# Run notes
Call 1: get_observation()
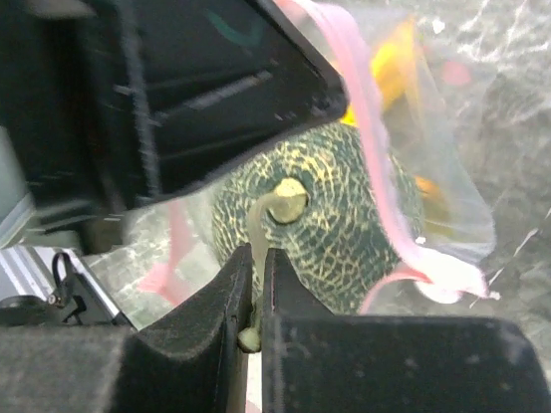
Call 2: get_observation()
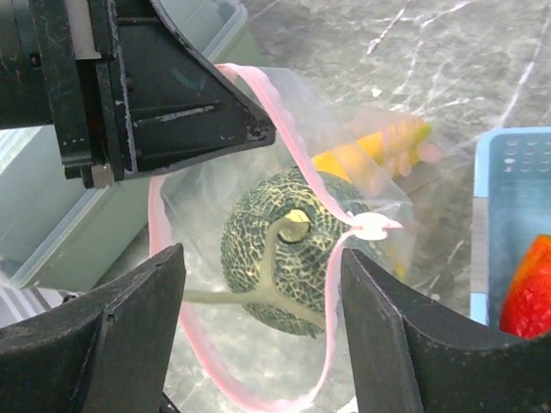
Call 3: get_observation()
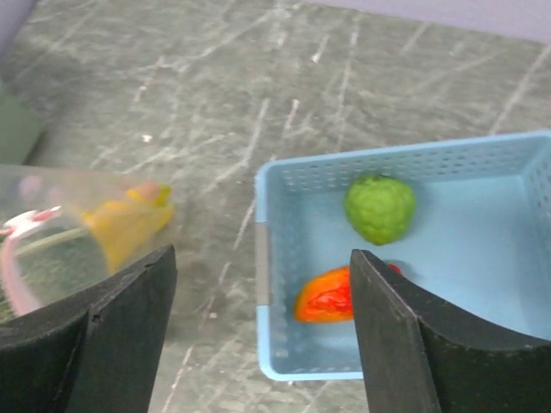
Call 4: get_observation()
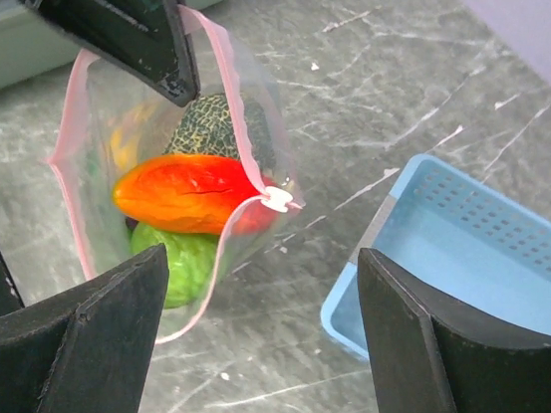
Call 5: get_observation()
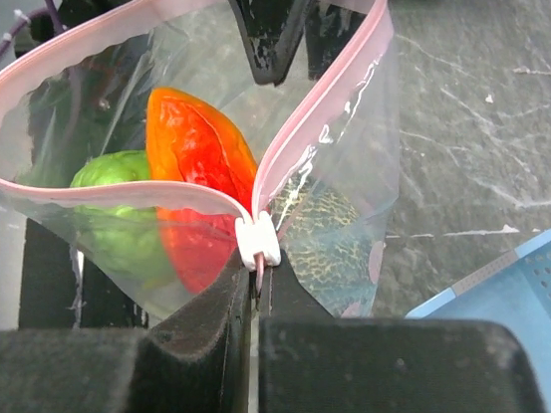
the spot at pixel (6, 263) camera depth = 16.6 in
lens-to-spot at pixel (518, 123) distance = 22.2 in
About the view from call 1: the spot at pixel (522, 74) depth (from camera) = 14.9 in
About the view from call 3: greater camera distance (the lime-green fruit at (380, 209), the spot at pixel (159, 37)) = the spot at pixel (159, 37)
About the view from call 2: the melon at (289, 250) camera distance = 10.6 in
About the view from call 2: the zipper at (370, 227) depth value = 8.0 in
